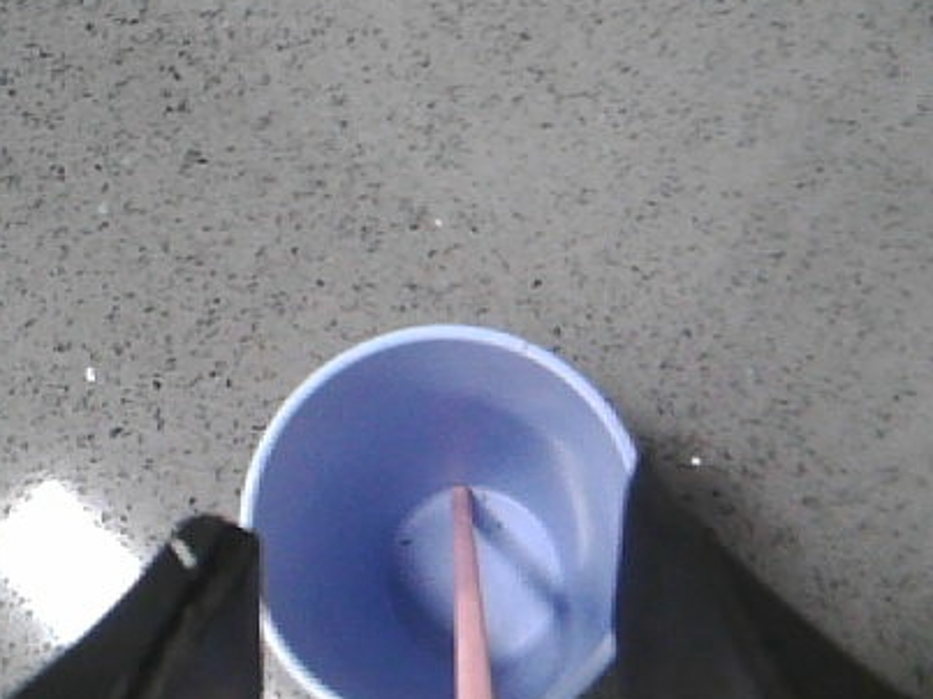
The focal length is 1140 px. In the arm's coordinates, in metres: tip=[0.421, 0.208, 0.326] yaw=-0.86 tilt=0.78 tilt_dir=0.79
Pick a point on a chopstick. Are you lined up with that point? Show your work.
Chopstick: at (468, 656)
Where the gripper would land, going straight down: (480, 673)
Error right in the image ≈ -0.003 m
Error up in the image ≈ 0.004 m
Image right, in the arm's axes = (cos(yaw), sin(yaw)) = (cos(-0.86), sin(-0.86)) = (0.652, -0.758)
Image up, in the arm's axes = (-sin(yaw), cos(yaw)) = (0.758, 0.652)
Move = error right * image right + error up * image up = -0.003 * (0.652, -0.758) + 0.004 * (0.758, 0.652) = (0.001, 0.005) m
Goal = tip + move = (0.421, 0.208) + (0.001, 0.005) = (0.422, 0.213) m
Distance to move = sqrt(0.001^2 + 0.005^2) = 0.005 m
Lined up (within 0.02 m)? 0.005 < 0.02, so yes
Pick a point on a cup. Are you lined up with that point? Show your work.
Cup: at (350, 586)
Where the gripper would land, going straight down: (480, 673)
Error right in the image ≈ -0.032 m
Error up in the image ≈ 0.025 m
Image right, in the arm's axes = (cos(yaw), sin(yaw)) = (cos(-0.86), sin(-0.86)) = (0.652, -0.758)
Image up, in the arm's axes = (-sin(yaw), cos(yaw)) = (0.758, 0.652)
Move = error right * image right + error up * image up = -0.032 * (0.652, -0.758) + 0.025 * (0.758, 0.652) = (-0.002, 0.041) m
Goal = tip + move = (0.421, 0.208) + (-0.002, 0.041) = (0.419, 0.249) m
Distance to move = sqrt((-0.002)^2 + 0.041^2) = 0.041 m
Lined up (within 0.02 m)? 0.041 >= 0.02, so no
